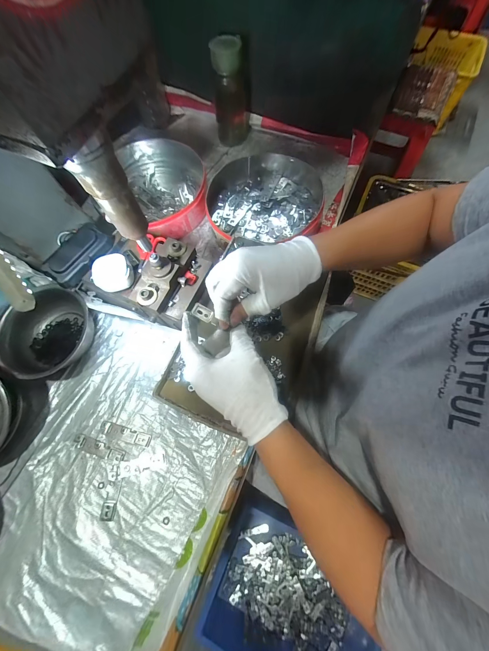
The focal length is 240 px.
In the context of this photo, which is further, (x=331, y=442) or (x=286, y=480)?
(x=331, y=442)

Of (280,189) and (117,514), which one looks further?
(280,189)

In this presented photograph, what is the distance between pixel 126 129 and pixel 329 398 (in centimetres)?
79.2

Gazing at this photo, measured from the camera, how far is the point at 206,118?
2.119 feet

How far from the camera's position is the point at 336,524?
0.728 ft

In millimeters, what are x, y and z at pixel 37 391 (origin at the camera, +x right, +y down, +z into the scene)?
(-374, 119, 439)

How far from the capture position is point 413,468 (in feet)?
0.623

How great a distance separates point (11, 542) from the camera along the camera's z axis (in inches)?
14.19

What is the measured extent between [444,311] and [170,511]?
17.43 inches

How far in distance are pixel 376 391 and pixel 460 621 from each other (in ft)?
0.509

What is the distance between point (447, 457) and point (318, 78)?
28.20 inches

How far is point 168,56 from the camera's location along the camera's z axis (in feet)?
1.817

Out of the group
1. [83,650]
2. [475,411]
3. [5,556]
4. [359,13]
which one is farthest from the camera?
[359,13]

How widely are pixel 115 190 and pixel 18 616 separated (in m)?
0.563

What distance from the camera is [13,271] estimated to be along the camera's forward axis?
0.426 meters

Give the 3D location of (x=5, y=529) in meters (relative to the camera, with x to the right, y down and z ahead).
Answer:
(-0.360, 0.307, 0.366)

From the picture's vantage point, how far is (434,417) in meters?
0.190

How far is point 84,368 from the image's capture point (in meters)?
0.446

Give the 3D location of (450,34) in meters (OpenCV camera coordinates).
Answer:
(1.053, -1.495, 1.245)

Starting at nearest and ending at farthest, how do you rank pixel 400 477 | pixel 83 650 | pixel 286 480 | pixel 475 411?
pixel 475 411 → pixel 400 477 → pixel 286 480 → pixel 83 650

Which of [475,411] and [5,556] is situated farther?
[5,556]

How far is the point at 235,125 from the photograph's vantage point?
1.989ft

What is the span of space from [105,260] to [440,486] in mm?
451
